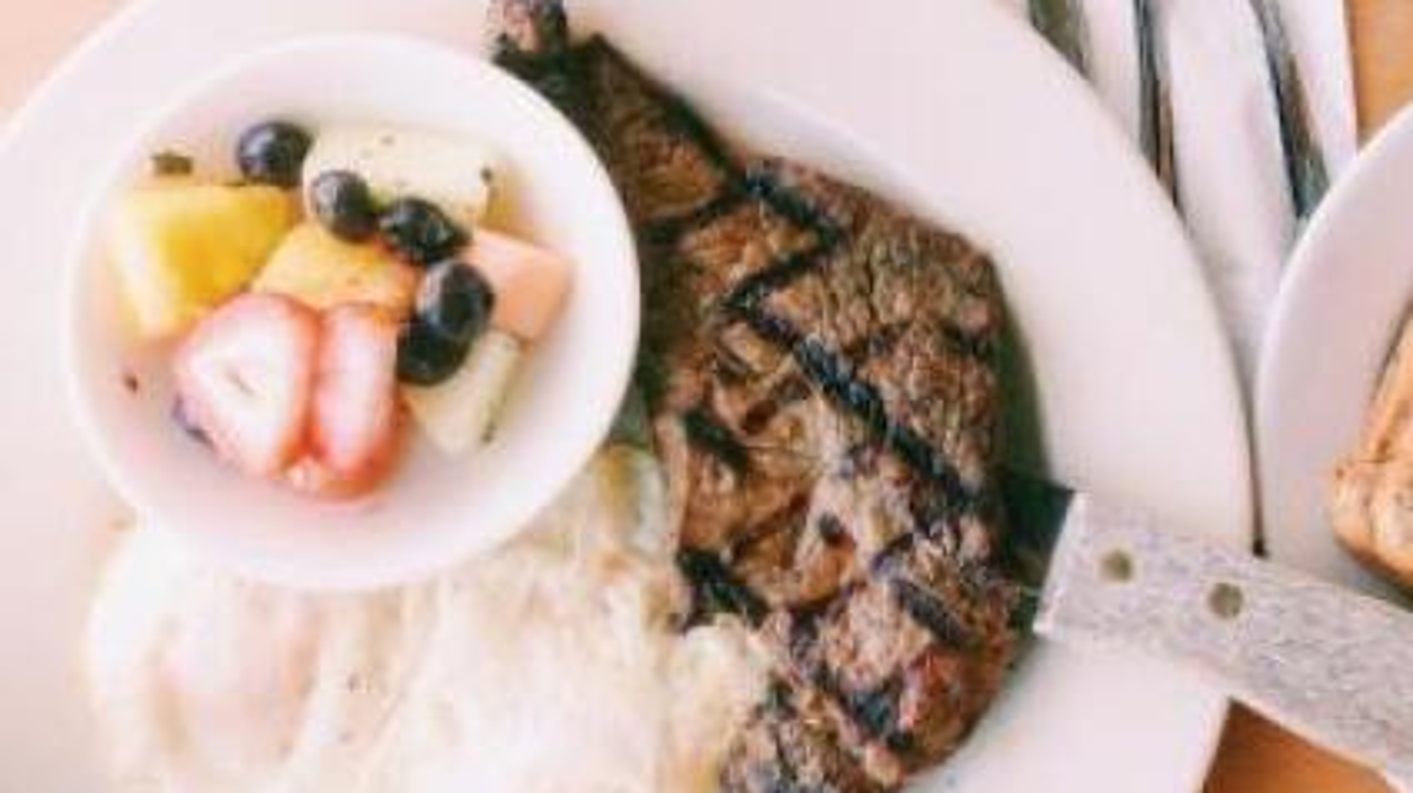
Q: Could a parallel gripper set to 6 centimetres close around the white bowl at pixel x=424, y=474?
A: No
Q: Give me the direct distance from the dinner knife at pixel x=1344, y=664 to the white bowl at pixel x=424, y=474. No need to be exact.
A: 17 centimetres
Q: Depth reading at the dinner knife at pixel x=1344, y=664? No need to be exact.
A: 59 centimetres
Q: What distance separates the grilled steak at pixel x=804, y=441 from the paper napkin at pixel x=1198, y=8? No need to be exact.
A: 12 centimetres
